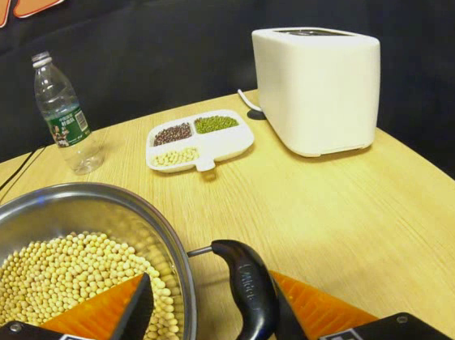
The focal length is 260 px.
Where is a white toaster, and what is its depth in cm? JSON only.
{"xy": [318, 63], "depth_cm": 23.1}
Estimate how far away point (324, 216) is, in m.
0.229
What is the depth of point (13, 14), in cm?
41.8
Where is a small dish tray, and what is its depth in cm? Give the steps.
Location: (221, 144)
Edge pixels: (145, 155), (249, 131)
Apparent size = √((249 − 145)² + (155 − 131)²) = 107 px
Real size ≈ 16.3 cm
Distance from the camera = focal length × real size / apparent size = 260 × 16.3 / 107 = 39.6 cm
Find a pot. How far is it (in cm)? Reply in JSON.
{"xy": [76, 206], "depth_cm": 23.1}
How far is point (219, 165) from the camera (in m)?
0.349
